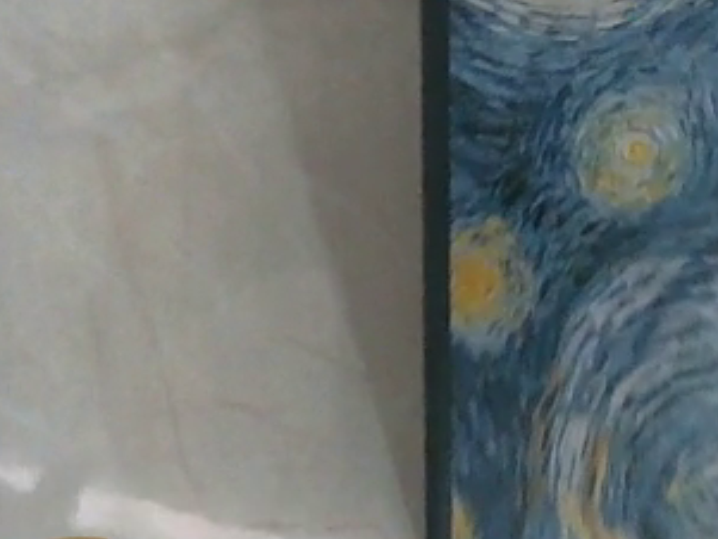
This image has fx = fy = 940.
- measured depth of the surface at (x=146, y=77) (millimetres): 182
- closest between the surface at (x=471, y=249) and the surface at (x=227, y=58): surface at (x=471, y=249)
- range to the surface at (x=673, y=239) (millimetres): 122
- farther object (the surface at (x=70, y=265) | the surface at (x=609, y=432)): surface at (x=70, y=265)
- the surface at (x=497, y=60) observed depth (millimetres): 114
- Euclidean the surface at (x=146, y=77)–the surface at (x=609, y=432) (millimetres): 110
